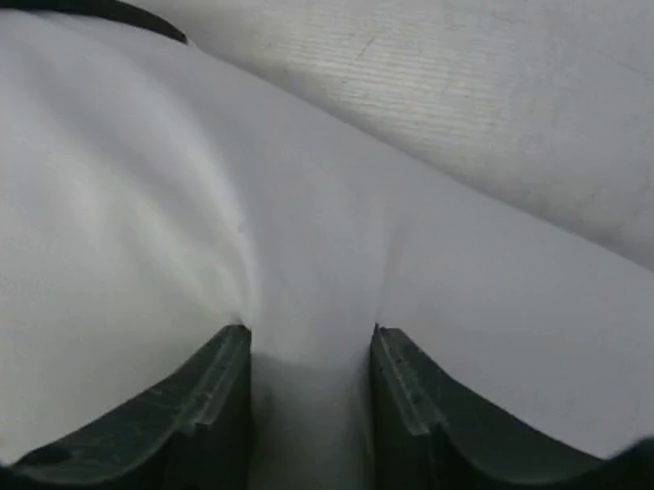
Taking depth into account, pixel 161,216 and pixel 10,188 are 0.045 m apart.
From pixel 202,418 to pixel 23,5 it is 0.169 m.
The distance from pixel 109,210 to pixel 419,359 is 0.096 m.
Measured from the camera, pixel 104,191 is 0.167 m away.
